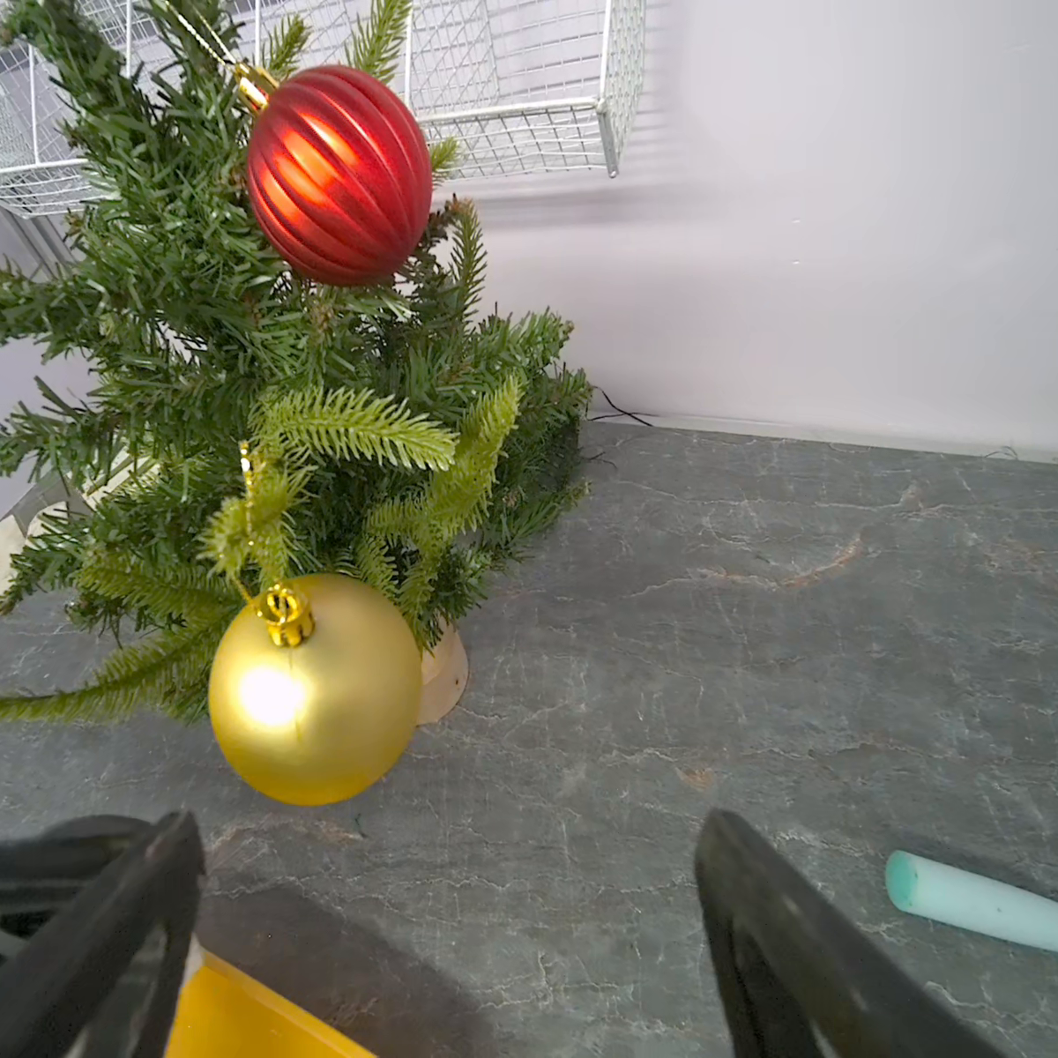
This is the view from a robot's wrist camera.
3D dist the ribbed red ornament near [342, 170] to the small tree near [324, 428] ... 7.2 cm.
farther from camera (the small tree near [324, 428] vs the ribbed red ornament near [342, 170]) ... The small tree.
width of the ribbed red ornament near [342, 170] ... 5.3 cm.
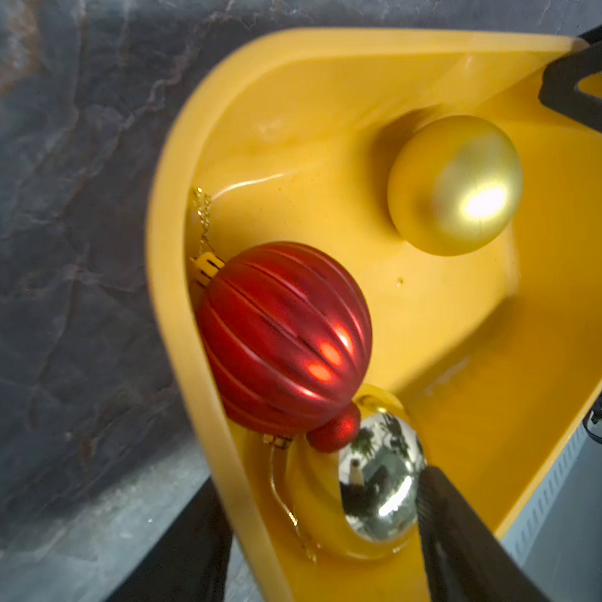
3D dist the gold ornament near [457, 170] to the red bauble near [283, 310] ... 9.4 cm.
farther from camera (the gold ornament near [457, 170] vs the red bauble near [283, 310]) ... The gold ornament.
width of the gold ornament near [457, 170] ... 5.5 cm.
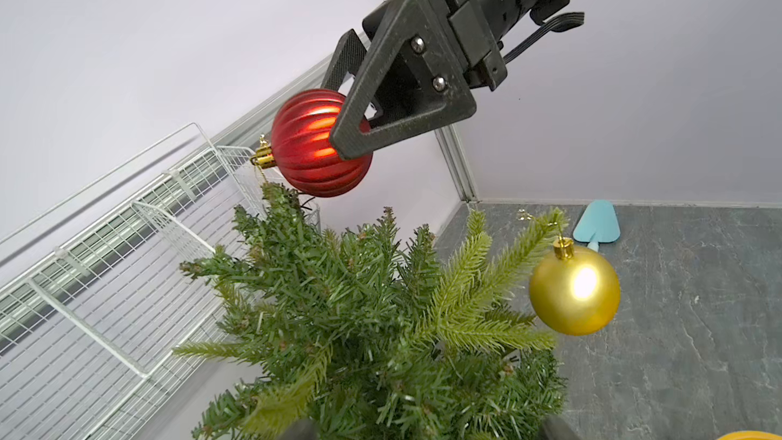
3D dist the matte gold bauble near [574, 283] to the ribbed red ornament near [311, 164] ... 17.5 cm.
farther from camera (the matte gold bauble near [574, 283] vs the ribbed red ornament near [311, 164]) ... The matte gold bauble.
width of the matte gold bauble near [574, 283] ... 5.6 cm.
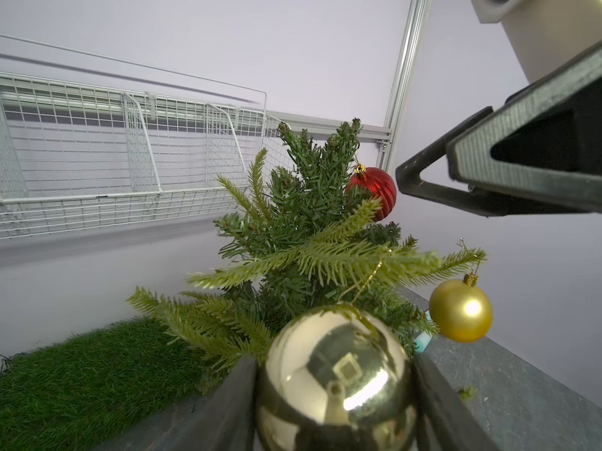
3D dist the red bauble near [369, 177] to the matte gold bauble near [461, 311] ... 15.2 cm.
